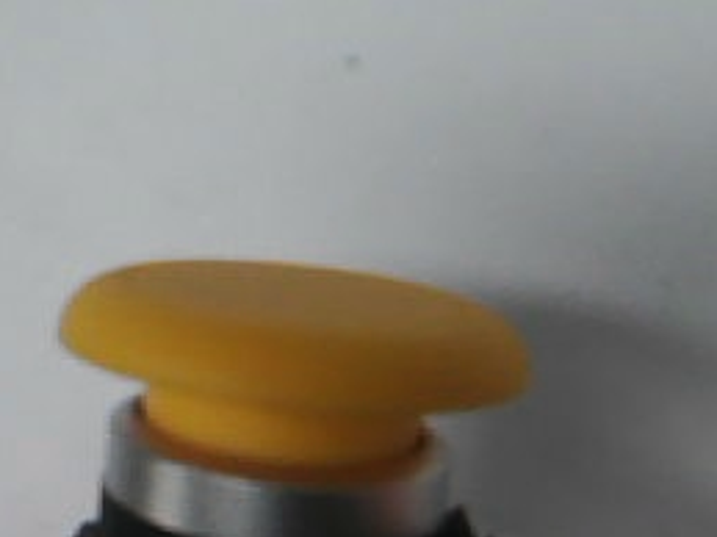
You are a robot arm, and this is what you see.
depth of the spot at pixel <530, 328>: 0.176 m
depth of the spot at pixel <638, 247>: 0.174 m
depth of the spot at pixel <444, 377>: 0.104 m
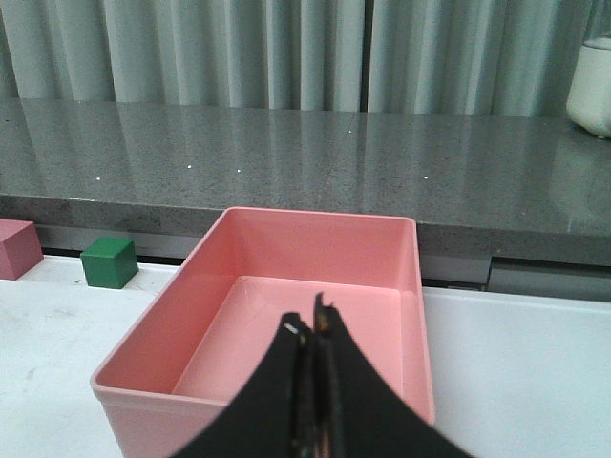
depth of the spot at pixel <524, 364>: 0.491 m
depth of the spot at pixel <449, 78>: 1.134 m
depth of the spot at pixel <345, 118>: 1.089 m
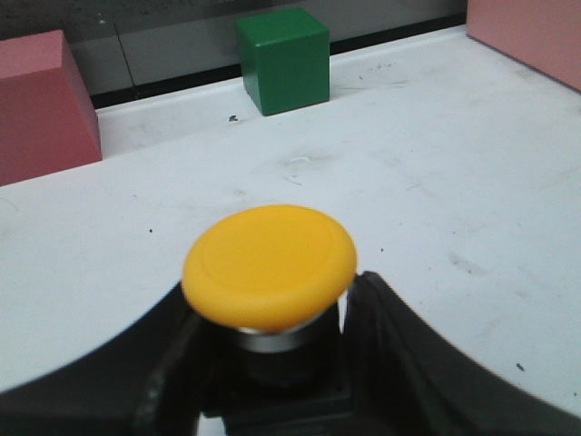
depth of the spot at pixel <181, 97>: 0.323 m
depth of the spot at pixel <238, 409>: 0.097 m
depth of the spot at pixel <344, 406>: 0.099 m
